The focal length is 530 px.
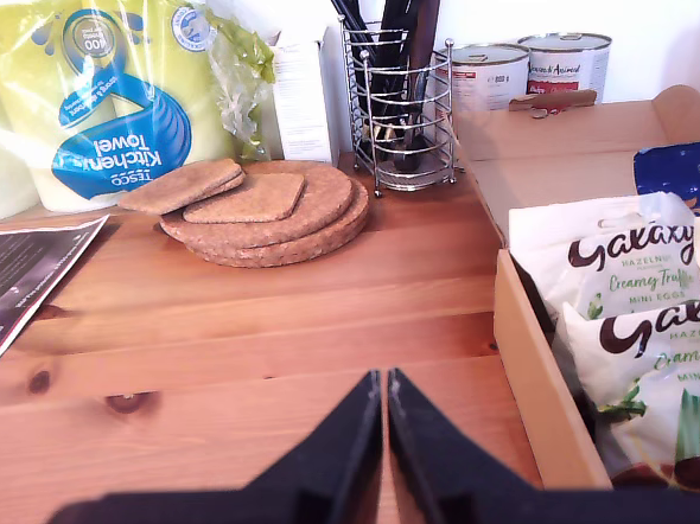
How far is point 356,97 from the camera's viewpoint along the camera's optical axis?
0.585 meters

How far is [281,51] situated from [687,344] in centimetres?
45.0

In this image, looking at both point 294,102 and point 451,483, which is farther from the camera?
point 294,102

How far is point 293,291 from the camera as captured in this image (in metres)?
0.396

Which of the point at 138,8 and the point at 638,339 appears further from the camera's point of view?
the point at 138,8

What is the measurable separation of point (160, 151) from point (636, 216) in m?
0.441

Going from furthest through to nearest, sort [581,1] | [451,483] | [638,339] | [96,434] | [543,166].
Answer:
[581,1], [543,166], [96,434], [638,339], [451,483]

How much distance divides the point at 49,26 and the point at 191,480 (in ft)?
1.404

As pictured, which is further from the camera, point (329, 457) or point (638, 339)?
point (638, 339)

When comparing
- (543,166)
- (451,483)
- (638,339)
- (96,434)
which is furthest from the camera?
(543,166)

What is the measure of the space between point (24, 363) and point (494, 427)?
29.3 cm

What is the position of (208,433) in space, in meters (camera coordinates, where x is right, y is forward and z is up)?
(-0.075, 0.285, -0.090)

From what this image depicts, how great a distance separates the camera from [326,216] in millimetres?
447

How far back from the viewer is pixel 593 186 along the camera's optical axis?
15.57 inches

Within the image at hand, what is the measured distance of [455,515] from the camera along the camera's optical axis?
0.220ft

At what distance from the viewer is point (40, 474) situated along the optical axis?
272mm

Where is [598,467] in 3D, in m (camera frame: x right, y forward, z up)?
(0.081, 0.173, -0.067)

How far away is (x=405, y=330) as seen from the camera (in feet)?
1.135

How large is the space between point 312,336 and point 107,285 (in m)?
0.183

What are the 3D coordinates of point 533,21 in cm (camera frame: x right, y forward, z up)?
(21.7, 63.7, 28.4)

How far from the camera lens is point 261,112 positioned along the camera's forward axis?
57.5 cm

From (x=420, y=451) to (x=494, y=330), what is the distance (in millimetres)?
252

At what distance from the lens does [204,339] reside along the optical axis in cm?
35.4
